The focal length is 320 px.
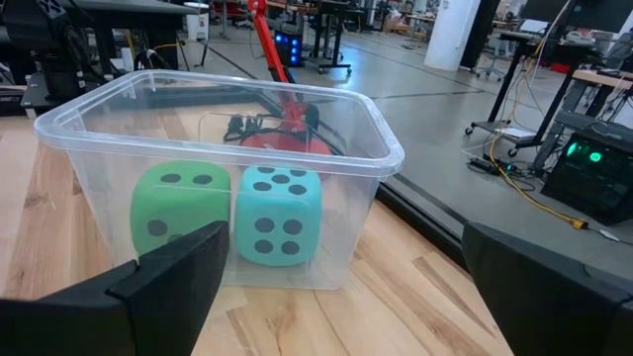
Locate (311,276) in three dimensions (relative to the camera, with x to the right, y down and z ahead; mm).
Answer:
(-5, 89, 294)

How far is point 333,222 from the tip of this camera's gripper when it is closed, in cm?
14.8

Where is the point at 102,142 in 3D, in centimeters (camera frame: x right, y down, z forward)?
(-13.5, -2.3, 20.0)

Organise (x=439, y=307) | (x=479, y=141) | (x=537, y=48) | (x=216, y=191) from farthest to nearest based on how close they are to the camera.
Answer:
(x=479, y=141)
(x=537, y=48)
(x=439, y=307)
(x=216, y=191)

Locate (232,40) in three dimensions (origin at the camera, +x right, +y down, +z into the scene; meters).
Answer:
(-1.458, -2.426, 5.568)

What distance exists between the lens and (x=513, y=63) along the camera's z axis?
312.5 cm

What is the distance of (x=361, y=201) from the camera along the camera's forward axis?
0.24 m

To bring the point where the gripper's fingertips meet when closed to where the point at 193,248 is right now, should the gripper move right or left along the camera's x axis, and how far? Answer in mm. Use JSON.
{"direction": "left", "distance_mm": 42}

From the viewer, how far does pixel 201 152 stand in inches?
8.09

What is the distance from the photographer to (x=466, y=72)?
5.81 m

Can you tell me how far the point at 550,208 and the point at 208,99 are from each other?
263.5 centimetres

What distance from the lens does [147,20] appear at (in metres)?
0.98

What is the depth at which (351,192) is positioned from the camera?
23.9 cm

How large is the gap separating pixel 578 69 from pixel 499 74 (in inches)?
154.99

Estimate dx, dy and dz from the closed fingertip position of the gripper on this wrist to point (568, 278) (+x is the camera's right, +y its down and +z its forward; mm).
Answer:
(42, 2, -42)

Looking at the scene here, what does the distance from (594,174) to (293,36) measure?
4.19 meters

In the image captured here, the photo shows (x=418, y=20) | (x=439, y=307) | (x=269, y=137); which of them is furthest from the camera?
(x=418, y=20)

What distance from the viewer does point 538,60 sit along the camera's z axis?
274.4cm

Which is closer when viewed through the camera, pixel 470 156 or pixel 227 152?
pixel 227 152

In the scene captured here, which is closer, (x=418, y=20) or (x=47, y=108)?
(x=47, y=108)

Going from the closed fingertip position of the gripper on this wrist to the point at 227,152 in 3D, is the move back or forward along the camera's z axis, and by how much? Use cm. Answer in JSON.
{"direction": "forward", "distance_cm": 9.8}

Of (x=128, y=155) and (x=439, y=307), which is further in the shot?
(x=439, y=307)

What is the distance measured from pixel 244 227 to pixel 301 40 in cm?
520.6

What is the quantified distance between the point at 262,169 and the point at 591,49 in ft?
10.71

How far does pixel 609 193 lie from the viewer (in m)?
2.18

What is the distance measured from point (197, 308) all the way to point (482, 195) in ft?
8.41

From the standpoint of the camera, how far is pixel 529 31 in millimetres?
2900
